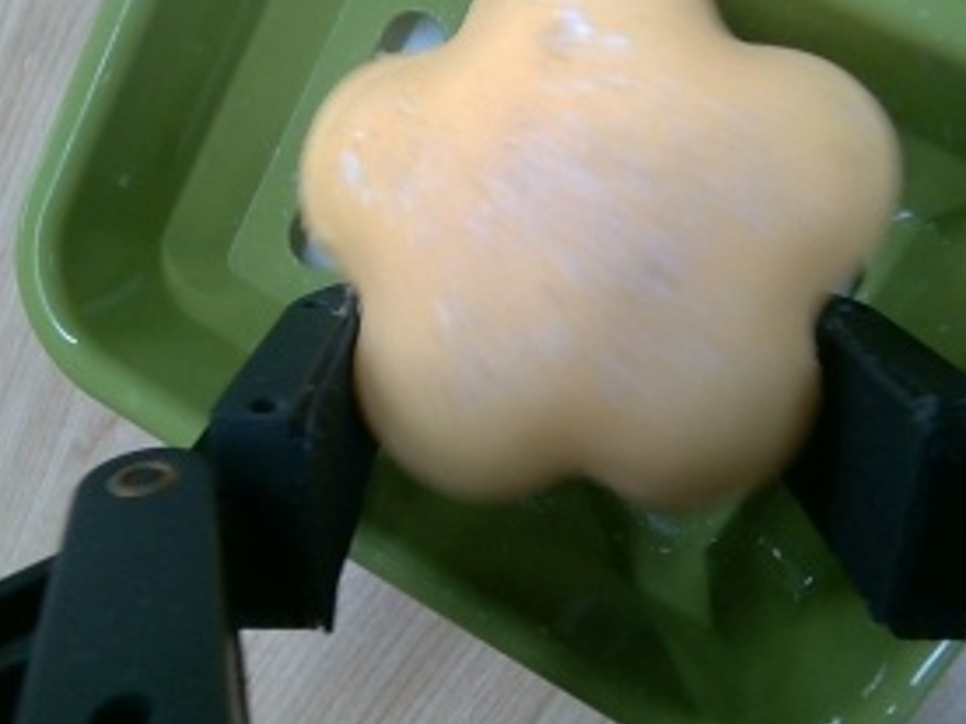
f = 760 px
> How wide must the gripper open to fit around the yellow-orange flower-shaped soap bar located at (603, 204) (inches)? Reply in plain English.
For the yellow-orange flower-shaped soap bar located at (603, 204), the width is 2.4 inches.
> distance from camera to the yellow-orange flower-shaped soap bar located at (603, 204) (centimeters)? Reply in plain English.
The yellow-orange flower-shaped soap bar located at (603, 204) has a depth from the camera of 7.3 centimeters.
